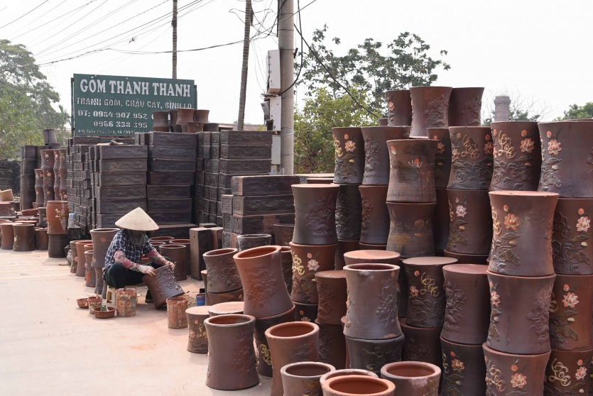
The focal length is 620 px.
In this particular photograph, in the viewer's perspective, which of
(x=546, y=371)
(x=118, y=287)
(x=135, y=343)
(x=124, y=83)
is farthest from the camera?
(x=124, y=83)

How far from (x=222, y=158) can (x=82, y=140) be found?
4.81m

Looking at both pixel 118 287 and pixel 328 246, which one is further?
pixel 118 287

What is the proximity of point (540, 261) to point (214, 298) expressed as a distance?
348cm

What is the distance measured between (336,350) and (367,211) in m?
1.23

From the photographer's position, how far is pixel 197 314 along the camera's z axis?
591 cm

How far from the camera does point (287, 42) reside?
1045cm

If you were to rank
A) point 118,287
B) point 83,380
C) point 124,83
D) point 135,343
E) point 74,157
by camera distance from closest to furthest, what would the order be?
1. point 83,380
2. point 135,343
3. point 118,287
4. point 74,157
5. point 124,83

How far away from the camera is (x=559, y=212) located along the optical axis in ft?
14.0

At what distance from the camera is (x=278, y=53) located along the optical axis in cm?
1074

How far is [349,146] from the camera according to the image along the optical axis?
18.5ft

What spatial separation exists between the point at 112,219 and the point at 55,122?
48871 mm

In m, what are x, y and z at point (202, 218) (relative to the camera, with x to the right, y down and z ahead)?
(-1.61, 0.36, 10.59)

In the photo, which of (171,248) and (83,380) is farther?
(171,248)

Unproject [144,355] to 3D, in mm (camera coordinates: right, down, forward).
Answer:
(-1458, 1516, 5896)

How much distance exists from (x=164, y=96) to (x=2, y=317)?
11.0 m

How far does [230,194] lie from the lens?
912 centimetres

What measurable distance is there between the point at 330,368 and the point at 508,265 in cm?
141

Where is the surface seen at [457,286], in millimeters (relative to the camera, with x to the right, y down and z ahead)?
(1156, 634, 4427)

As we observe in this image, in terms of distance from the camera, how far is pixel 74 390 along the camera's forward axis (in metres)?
4.90

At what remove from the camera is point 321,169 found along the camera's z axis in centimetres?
1643

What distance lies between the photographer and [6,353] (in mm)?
5902

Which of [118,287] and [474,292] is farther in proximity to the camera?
[118,287]
